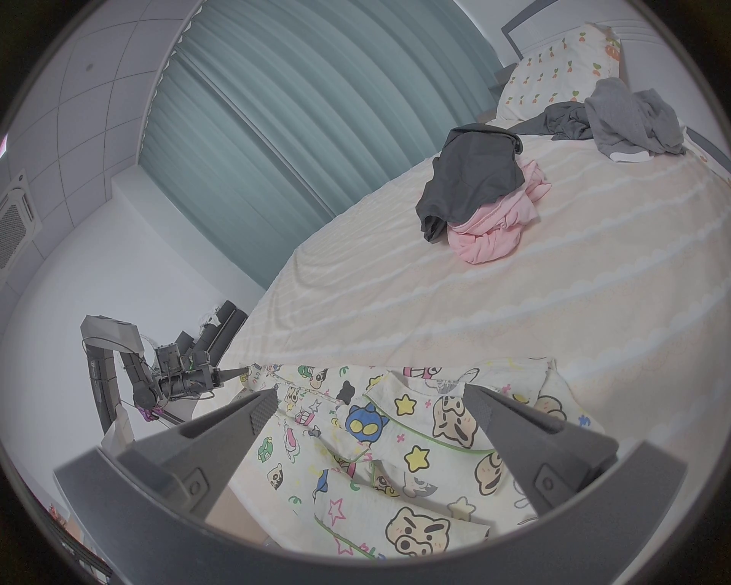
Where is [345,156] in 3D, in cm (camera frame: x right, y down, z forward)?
(-14.5, -100.5, 127.1)

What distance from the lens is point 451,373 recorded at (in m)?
0.185

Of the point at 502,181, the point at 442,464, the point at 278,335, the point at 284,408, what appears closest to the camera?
the point at 442,464

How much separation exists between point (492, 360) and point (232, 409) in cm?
19.7

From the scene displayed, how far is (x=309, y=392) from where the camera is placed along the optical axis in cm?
29.2

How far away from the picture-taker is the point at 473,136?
27.9cm

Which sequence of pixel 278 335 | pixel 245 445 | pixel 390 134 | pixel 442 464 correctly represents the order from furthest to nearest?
pixel 390 134, pixel 278 335, pixel 442 464, pixel 245 445

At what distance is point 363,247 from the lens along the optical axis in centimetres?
59.6

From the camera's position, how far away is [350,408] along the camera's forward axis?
186mm

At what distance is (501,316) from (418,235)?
27.9 centimetres

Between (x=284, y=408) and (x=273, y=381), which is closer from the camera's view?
(x=284, y=408)

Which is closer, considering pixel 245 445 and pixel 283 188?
pixel 245 445

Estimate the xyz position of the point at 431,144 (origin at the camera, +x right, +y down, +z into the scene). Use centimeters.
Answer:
(45.3, -100.2, 110.2)

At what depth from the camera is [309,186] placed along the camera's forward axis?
148.2 cm

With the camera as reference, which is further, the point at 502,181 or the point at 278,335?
the point at 278,335

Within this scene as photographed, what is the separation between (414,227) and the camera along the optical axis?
0.461 m

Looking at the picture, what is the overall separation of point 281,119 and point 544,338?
1.828 m

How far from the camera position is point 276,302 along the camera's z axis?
0.841 metres

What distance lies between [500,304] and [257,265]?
8.388 feet

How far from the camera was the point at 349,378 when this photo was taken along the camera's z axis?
0.839 feet

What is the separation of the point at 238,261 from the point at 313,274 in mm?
2123

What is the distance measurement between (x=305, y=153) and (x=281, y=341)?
1450mm

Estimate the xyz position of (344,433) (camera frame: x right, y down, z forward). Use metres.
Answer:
(-0.024, 0.163, 0.199)
